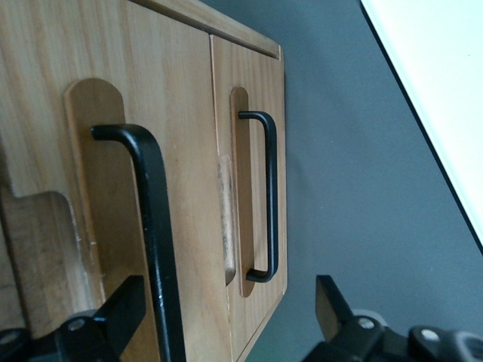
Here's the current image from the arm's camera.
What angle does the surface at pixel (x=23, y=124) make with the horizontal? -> Approx. 87°
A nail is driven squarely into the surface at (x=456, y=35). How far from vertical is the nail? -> Approx. 2°
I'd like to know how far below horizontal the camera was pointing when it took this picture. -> Approx. 58°
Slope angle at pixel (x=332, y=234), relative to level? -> Approx. 0°
